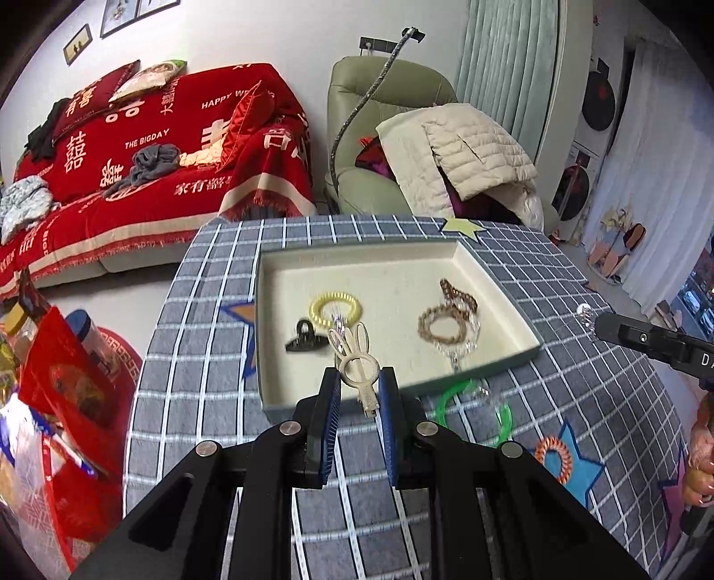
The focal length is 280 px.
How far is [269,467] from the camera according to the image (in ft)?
0.20

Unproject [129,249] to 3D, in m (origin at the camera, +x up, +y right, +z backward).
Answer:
(0.228, -0.943, -0.815)

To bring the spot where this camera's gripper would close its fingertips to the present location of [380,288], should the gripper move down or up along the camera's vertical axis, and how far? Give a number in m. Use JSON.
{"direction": "up", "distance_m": 0.055}

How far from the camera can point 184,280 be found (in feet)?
1.03

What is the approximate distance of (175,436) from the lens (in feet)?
0.59

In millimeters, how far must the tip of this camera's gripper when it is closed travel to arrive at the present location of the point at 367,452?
109

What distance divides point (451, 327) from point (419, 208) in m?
0.48

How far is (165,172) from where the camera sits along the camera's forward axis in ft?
2.94

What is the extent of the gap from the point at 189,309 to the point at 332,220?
0.926 feet

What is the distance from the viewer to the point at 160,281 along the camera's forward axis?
3.492ft

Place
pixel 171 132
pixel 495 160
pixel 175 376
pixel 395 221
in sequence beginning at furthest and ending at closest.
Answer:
pixel 171 132 → pixel 495 160 → pixel 395 221 → pixel 175 376

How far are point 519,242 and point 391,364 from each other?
17.23 inches

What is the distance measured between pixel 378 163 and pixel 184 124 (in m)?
1.11

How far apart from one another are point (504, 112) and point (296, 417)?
1.62 m

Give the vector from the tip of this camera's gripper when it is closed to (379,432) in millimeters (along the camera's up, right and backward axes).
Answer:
(-72, 17, -83)

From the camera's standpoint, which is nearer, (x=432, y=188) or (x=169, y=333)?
(x=169, y=333)

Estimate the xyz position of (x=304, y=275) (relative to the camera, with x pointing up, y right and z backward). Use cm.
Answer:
(3.8, -7.2, -34.7)

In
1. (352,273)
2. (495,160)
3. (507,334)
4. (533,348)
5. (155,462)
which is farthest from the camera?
(495,160)

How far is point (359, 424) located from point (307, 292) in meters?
0.17

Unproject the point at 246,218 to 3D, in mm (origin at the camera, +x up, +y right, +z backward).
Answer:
(305, -398, -876)

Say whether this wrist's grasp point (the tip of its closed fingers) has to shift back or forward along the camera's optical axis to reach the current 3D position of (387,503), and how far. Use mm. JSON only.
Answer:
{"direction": "forward", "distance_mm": 38}

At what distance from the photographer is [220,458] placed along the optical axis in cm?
6.6

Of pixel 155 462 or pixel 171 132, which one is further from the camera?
pixel 171 132

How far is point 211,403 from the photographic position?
0.21 metres

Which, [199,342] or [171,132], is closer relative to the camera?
[199,342]

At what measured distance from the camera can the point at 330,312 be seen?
0.991ft

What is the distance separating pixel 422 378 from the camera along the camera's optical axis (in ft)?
0.83
